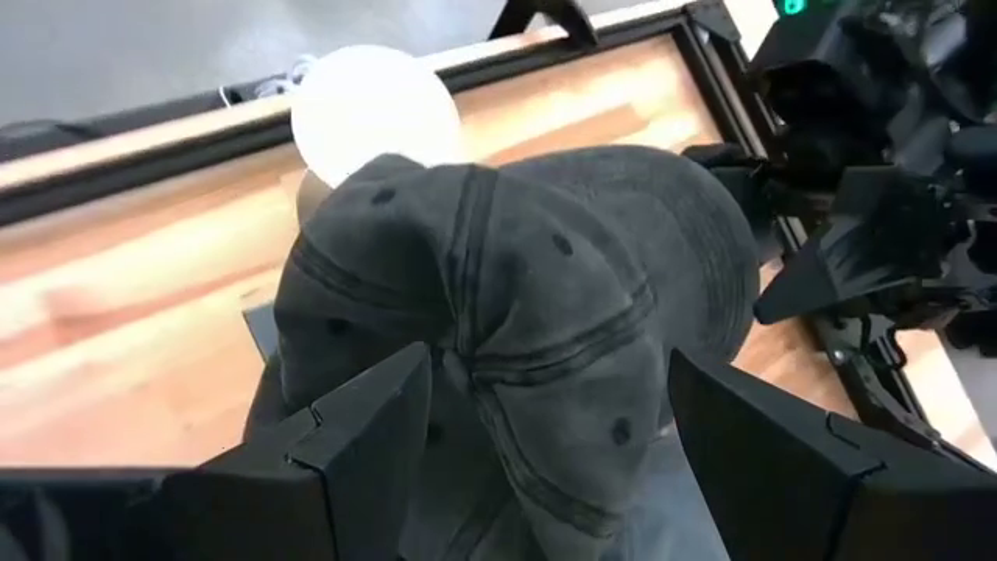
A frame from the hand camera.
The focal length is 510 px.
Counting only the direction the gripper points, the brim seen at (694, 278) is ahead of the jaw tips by 10 cm.
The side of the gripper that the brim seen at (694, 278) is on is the right.
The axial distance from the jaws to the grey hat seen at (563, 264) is 6 cm.
